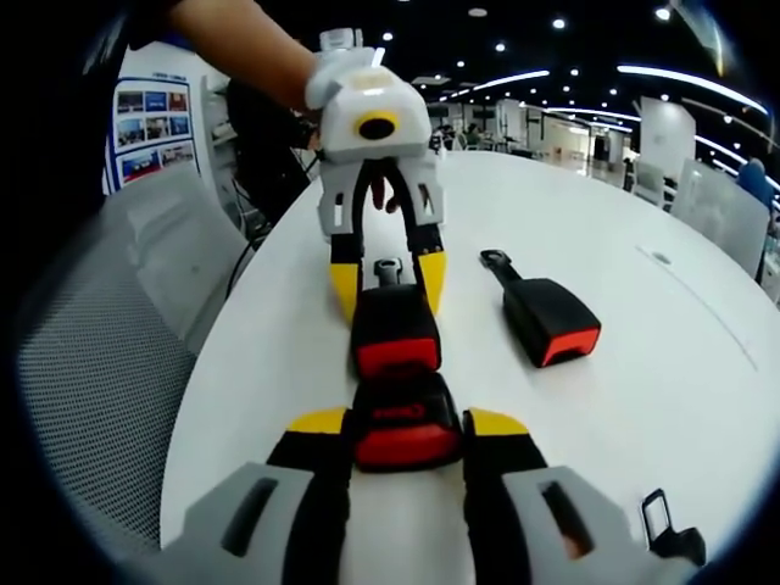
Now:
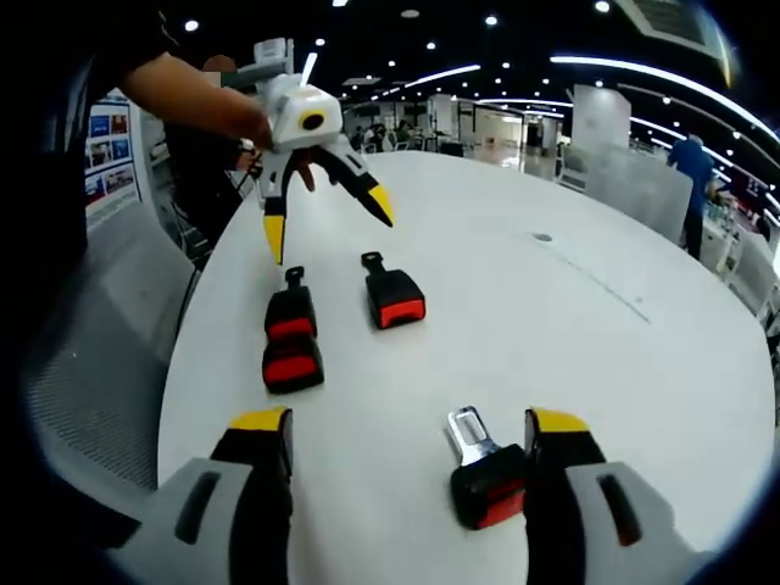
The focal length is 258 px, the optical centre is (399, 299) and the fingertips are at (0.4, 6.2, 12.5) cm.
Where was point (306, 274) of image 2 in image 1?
[403, 268]
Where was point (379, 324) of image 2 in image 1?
[538, 359]
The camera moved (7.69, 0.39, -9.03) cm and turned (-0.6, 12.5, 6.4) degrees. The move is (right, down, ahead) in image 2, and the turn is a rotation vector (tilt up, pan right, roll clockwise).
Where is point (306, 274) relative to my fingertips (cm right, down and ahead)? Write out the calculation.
Match in image 1: (403, 268)
Lens distortion: too large to triangulate
Depth ≈ 33.9 cm
Right of the camera ≈ -12.9 cm
Down from the camera ≈ -3.4 cm
Offset = (right, down, depth) - fingertips = (-12.9, -3.4, 33.9) - (0.4, 6.2, 12.5) = (-13.3, -9.6, 21.4) cm
Would the fingertips close on that exact spot? no
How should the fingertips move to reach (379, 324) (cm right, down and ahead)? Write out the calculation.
Match in image 1: (538, 359)
Lens distortion: too large to triangulate
Depth ≈ 24.6 cm
Right of the camera = (x - centre x) · depth / focal length = (379 - 399) · 24.6 / 258 = -1.9 cm
Down from the camera = (y - centre y) · depth / focal length = (324 - 299) · 24.6 / 258 = 2.4 cm
Offset = (right, down, depth) - fingertips = (-1.9, 2.4, 24.6) - (0.4, 6.2, 12.5) = (-2.3, -3.8, 12.1) cm
Would the fingertips close on that exact spot? no
